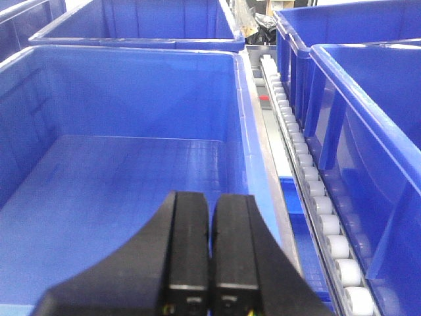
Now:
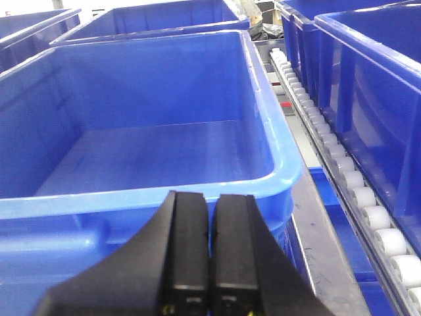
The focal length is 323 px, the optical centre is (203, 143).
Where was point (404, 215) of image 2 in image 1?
[375, 278]
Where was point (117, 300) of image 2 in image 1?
on the gripper
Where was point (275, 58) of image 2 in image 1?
[265, 66]
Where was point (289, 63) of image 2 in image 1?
[278, 75]
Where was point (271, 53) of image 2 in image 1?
[261, 59]
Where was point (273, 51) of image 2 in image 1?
[264, 57]
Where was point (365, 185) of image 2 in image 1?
[341, 230]
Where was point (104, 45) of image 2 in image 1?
[89, 50]
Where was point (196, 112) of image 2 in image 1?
[180, 128]
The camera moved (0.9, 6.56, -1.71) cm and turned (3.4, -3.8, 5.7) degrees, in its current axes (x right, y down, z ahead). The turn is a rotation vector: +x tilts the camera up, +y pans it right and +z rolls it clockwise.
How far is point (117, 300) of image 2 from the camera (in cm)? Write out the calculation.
In image 1: it moves with the camera, so can't triangulate
Estimated depth ≈ 5.9 cm
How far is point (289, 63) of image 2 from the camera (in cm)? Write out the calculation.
In image 1: (278, 75)
Lens distortion: small
Without the rotation = (278, 75) rotated by (-3.4, 3.8, -5.7) degrees = (294, 86)
Shift in y = 86 - 63 = 23 px
Pixels from centre = 86 - 143 = -57 px
Depth = (focal length · move down - pixels from centre · move ahead) / shift = (323 · 6.56 - (-57) · (-1.71)) / 23 = (2118.88 - 97.47) / 23 = 2021.41 / 23 = 87.9 cm
